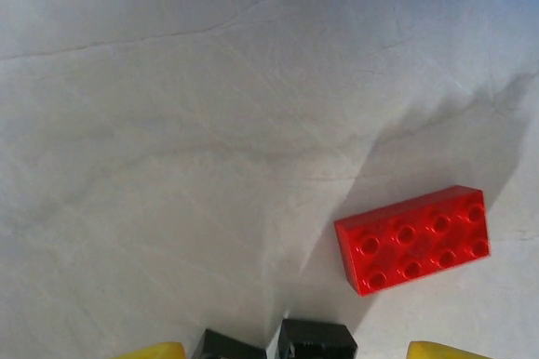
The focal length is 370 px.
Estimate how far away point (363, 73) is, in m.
0.16
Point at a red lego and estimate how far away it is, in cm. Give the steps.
Pixel: (414, 238)
Edges: (405, 201), (426, 275)
Span in pixels = √((426 − 405)² + (275 − 201)²) = 77 px
Actual span ≈ 3.4 cm
Distance from the camera = focal length × actual span ÷ span in pixels = 370 × 3.4 ÷ 77 = 16.3 cm
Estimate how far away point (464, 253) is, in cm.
16.1
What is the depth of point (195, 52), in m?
0.14
